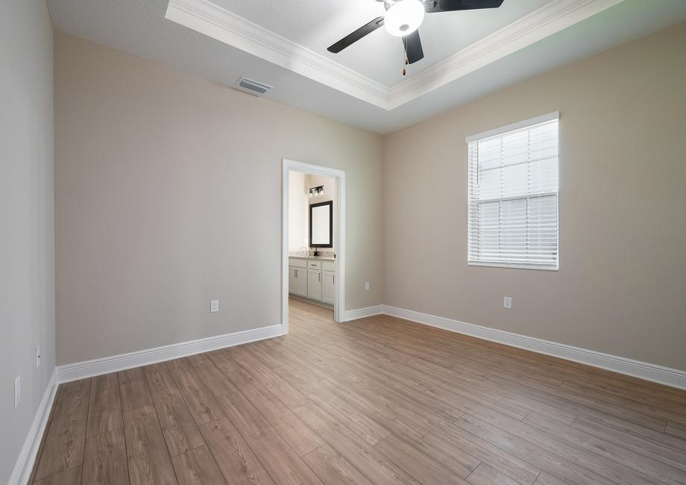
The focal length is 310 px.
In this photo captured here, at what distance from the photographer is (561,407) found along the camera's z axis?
2111 mm

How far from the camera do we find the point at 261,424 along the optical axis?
6.26 feet

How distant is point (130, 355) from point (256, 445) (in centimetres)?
175

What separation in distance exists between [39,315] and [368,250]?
3675mm

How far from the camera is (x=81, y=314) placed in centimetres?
254

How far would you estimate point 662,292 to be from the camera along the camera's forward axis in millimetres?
2471

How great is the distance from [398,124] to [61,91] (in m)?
3.71

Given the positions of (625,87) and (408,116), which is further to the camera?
(408,116)

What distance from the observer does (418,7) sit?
1906mm

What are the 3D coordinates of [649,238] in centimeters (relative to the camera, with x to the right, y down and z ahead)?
(254, -3, 253)

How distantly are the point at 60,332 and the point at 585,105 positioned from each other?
4973 millimetres

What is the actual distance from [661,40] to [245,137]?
3834 millimetres

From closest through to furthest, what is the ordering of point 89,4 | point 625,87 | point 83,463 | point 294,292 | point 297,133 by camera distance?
point 83,463, point 89,4, point 625,87, point 297,133, point 294,292

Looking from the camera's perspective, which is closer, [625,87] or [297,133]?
[625,87]

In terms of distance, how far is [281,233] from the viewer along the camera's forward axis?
3742 mm

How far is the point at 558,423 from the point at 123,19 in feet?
13.8

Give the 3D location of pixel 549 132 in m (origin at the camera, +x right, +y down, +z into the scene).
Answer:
(2.11, -1.12, 3.13)

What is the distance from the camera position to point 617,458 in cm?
162

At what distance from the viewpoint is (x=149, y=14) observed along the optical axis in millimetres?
2303

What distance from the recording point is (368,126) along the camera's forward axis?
4539 millimetres

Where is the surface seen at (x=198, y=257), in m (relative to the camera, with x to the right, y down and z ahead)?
(-1.48, 0.16, 3.14)

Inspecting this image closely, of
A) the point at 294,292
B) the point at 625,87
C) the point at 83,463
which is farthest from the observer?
the point at 294,292
